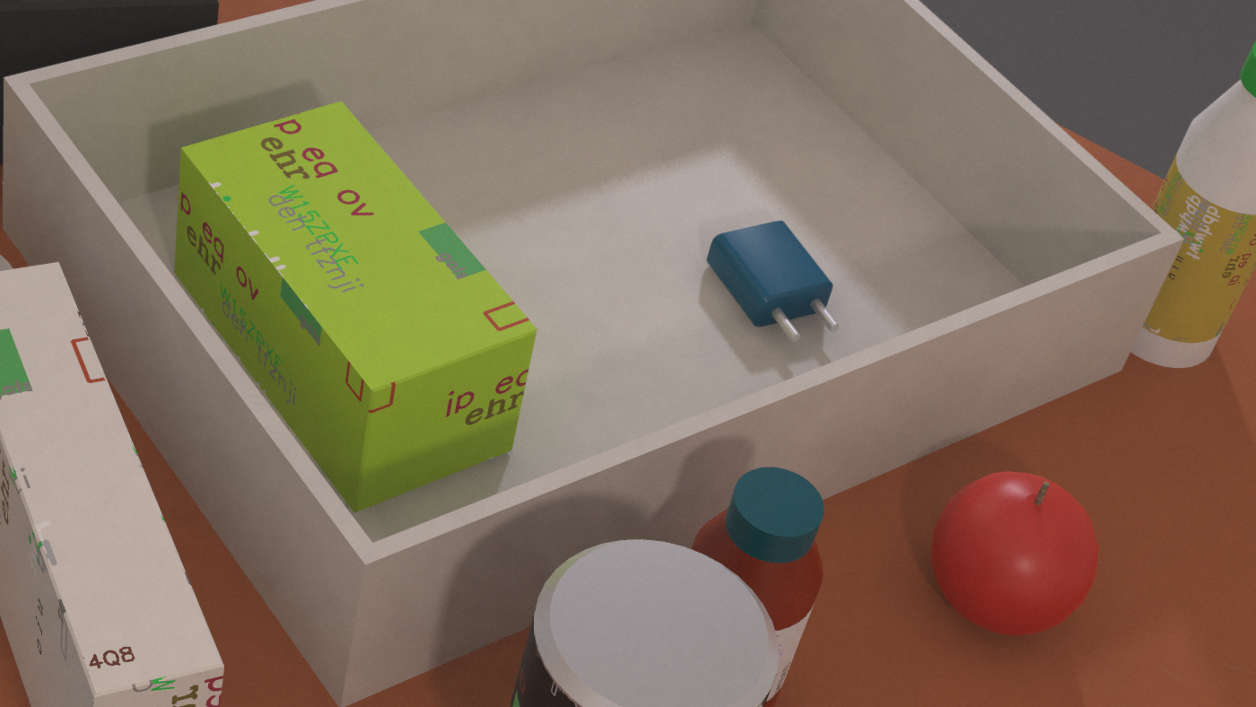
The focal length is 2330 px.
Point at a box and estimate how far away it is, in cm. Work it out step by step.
Location: (351, 303)
Endpoints: (230, 134), (477, 463)
Size in the image = sqrt((477 - 230)^2 + (463 - 134)^2) = 411 px
Actual size: about 15.4 cm
Depth = focal length * actual size / size in the image = 2330 * 15.4 / 411 = 87.3 cm
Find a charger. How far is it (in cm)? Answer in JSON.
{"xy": [771, 275], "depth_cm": 94.6}
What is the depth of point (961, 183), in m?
1.01
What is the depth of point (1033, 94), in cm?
261.2
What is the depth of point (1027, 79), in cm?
263.1
